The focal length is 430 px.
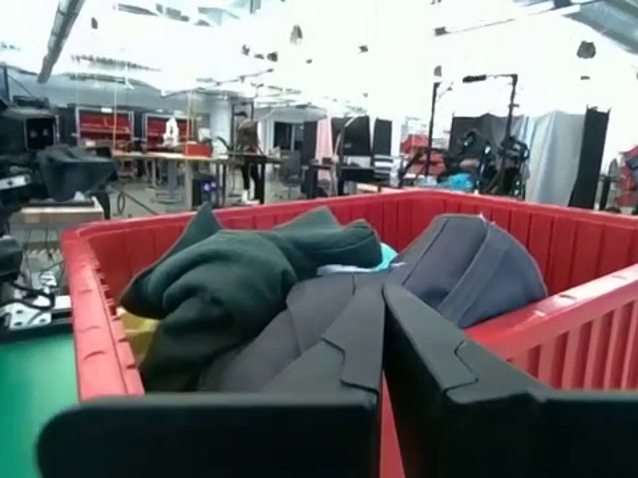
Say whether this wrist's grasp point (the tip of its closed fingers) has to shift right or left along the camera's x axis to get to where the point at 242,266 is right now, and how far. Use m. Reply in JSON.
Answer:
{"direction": "left", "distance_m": 0.071}

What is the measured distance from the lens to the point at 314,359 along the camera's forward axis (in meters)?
0.07

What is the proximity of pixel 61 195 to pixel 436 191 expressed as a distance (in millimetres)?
542

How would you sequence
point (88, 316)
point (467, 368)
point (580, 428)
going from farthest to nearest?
point (88, 316)
point (467, 368)
point (580, 428)

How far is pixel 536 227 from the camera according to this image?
1.874ft

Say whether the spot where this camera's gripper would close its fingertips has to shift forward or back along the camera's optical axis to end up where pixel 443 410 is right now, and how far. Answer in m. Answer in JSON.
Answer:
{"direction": "back", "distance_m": 0.048}

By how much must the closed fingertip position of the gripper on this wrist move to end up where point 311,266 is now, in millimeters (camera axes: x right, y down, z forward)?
(-20, 4, 249)

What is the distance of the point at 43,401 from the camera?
502mm

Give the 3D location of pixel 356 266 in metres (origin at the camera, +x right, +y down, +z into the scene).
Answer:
(0.032, 0.022, 0.353)

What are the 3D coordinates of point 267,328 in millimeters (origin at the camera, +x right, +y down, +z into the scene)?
(-36, 64, 311)

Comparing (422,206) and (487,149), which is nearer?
(422,206)

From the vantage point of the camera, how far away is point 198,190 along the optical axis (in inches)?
197.56

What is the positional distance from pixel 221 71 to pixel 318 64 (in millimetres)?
1193

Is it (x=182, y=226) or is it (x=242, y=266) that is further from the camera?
(x=182, y=226)

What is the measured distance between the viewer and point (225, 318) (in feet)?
1.02

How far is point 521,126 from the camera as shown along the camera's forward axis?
3.67m

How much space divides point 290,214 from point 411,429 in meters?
0.53

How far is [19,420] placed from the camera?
1.542 feet

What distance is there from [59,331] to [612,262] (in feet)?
2.52

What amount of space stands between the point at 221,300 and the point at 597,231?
452mm

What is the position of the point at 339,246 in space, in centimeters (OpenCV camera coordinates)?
(1.7, 0.6, 35.5)

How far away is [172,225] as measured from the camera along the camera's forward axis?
531 millimetres

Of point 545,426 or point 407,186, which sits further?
point 407,186

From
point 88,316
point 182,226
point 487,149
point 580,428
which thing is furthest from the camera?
point 487,149

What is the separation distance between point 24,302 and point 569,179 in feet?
13.80

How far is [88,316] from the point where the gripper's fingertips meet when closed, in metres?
0.20

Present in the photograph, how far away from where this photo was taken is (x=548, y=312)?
248 mm
